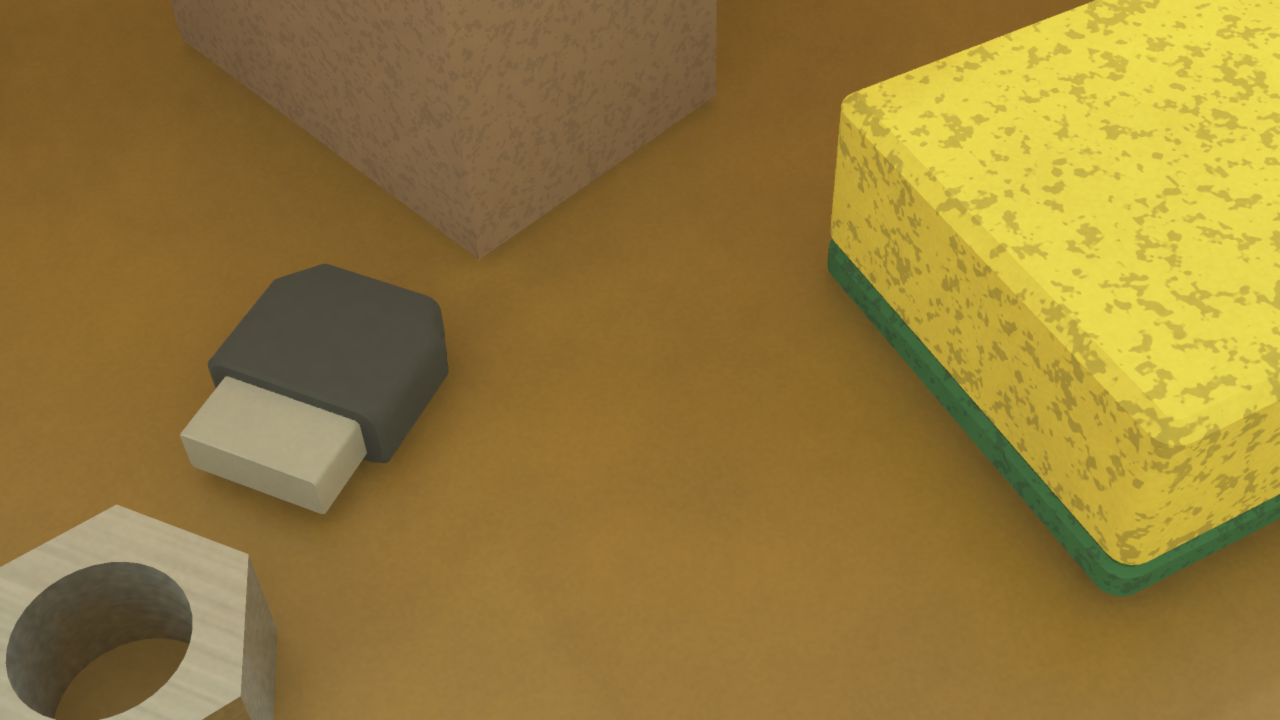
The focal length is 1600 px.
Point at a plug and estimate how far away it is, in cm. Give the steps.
Position in the image: (318, 384)
Endpoints: (220, 346), (415, 421)
Size in pixels = sqrt((415 - 220)^2 + (421 - 346)^2) = 209 px
True size ≈ 2.8 cm
Depth = focal length * true size / size in pixels = 1600 * 2.8 / 209 = 21.4 cm
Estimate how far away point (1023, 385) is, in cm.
19.5
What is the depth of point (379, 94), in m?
0.230
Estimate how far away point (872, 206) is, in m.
0.213
